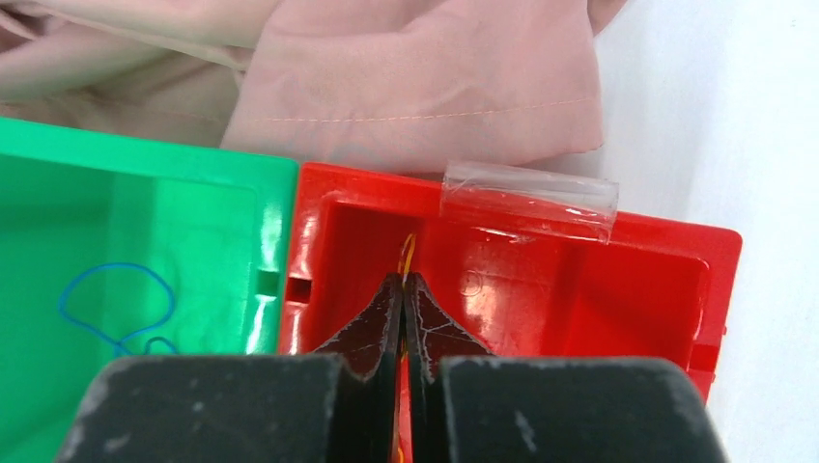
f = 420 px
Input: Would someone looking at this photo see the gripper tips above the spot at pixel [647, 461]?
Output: Yes.
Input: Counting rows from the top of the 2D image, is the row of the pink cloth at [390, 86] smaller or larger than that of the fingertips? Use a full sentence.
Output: The row number is smaller for the pink cloth at [390, 86].
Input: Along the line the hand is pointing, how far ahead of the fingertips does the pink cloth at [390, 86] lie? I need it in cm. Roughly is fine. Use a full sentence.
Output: Ignoring sideways offset, the pink cloth at [390, 86] is ahead of the fingertips along the tool axis by 3 cm.
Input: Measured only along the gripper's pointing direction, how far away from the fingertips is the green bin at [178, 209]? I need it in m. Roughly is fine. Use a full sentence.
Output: To be level with the green bin at [178, 209], the gripper must still advance 0.05 m.
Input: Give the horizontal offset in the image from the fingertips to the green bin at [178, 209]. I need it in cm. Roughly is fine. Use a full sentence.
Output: Lining my fingers up with the green bin at [178, 209] takes a sideways move of 11 cm left.
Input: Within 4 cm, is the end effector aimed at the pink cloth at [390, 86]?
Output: no
